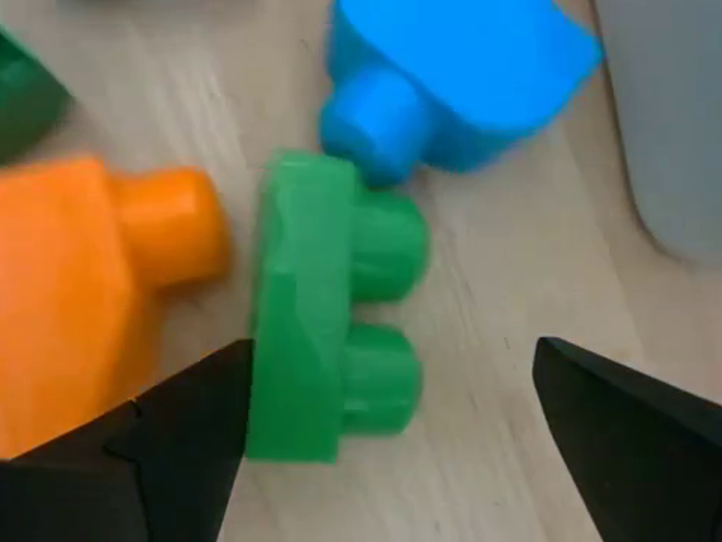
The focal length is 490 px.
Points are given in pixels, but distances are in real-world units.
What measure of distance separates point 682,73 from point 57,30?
0.16 meters

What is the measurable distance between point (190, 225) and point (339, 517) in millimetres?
84

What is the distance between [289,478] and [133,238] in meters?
0.07

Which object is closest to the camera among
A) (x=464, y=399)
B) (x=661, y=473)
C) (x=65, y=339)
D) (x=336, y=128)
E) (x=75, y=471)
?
(x=75, y=471)

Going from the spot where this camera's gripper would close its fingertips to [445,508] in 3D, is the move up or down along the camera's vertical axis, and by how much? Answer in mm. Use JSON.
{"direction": "down", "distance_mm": 45}

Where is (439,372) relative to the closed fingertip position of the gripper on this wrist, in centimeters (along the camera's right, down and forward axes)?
(1.5, 0.9, 2.7)

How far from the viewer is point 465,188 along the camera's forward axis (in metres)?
0.14

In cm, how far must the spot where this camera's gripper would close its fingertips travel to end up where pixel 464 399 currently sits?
3.9

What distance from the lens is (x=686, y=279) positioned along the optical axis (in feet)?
0.50

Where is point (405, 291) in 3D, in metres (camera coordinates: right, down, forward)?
(0.011, 0.005, 0.118)

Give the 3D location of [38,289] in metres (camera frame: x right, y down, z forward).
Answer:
(-0.063, 0.004, 0.093)

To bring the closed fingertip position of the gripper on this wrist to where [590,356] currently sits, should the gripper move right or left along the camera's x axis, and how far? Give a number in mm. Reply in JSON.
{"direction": "right", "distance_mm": 37}

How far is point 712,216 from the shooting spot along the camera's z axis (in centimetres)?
12.1

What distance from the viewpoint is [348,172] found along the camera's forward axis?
108 mm

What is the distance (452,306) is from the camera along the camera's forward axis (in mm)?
139

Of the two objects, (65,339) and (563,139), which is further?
(563,139)

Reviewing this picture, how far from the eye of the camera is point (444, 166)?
0.443 feet

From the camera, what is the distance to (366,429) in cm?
11.2

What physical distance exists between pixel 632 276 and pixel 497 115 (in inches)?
2.85

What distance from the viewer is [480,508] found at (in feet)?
0.44

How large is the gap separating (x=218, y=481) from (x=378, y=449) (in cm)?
5.9

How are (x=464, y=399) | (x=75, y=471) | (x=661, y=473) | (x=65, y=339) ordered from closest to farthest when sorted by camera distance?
(x=75, y=471)
(x=661, y=473)
(x=65, y=339)
(x=464, y=399)

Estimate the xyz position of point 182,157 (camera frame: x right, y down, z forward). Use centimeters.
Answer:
(-4.9, -3.1, 13.2)

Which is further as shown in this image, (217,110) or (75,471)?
(217,110)

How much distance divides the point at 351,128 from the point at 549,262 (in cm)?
7.3

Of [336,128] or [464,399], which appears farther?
[464,399]

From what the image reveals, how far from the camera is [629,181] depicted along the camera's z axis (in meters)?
0.15
